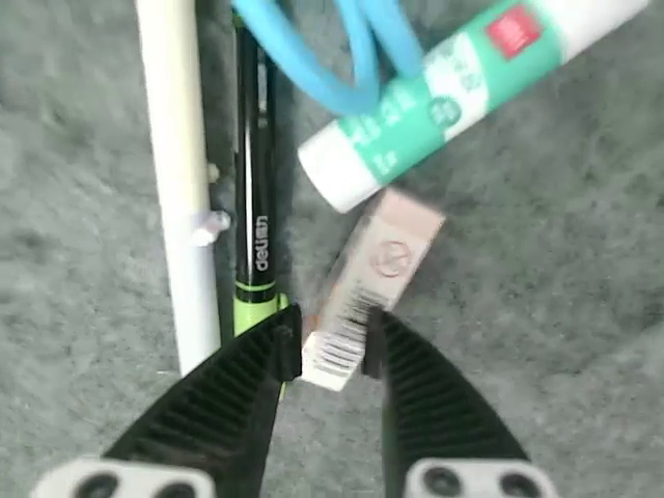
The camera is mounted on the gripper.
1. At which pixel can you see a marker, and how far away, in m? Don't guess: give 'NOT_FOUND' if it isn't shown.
(254, 208), 0.125 m
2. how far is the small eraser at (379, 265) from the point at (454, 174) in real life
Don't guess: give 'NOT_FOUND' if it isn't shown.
0.034 m.
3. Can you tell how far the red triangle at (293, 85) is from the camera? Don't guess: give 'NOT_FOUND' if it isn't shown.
NOT_FOUND
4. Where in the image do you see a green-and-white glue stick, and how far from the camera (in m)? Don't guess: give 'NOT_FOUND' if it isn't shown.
(457, 87), 0.108 m
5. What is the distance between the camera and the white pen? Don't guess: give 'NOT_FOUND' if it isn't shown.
0.122 m.
